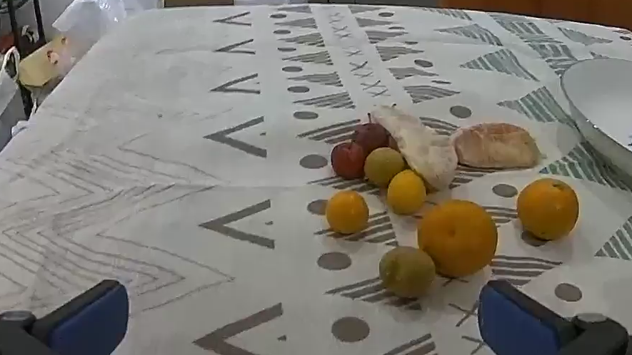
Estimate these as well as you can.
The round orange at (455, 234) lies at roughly 26.6 cm from the camera.
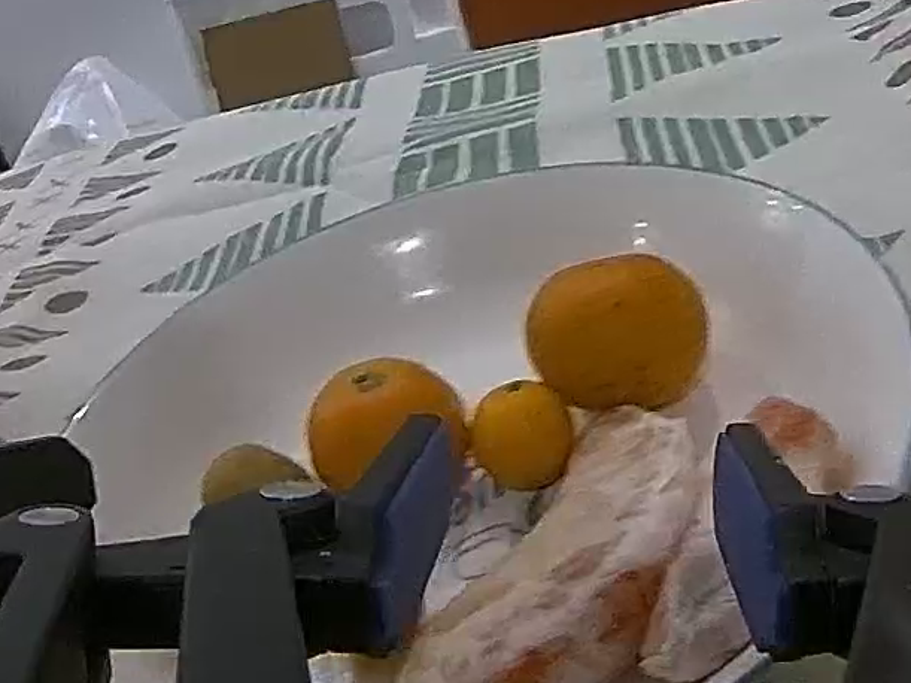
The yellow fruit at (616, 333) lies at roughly 25.1 cm from the camera.
